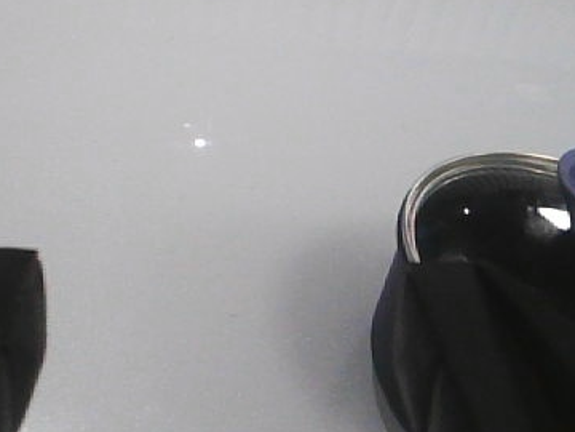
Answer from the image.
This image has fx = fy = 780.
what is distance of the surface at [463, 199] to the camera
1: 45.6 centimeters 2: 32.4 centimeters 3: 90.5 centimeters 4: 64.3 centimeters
1
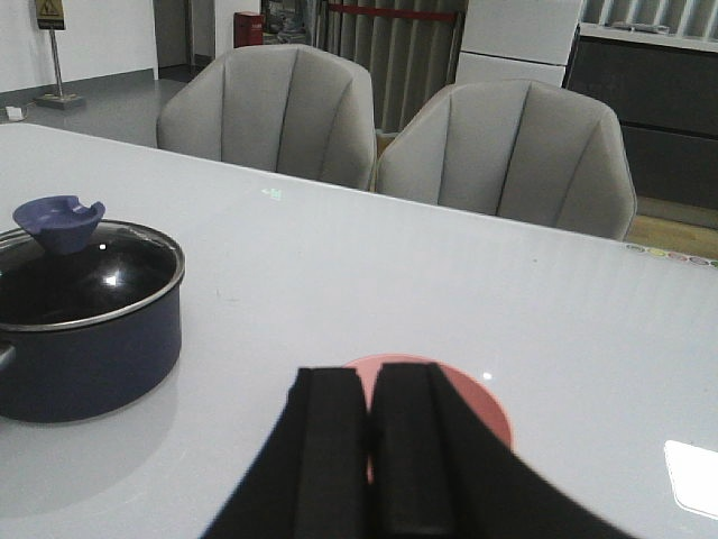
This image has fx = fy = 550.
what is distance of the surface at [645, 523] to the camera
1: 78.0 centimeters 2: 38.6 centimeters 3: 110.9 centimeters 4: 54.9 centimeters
2
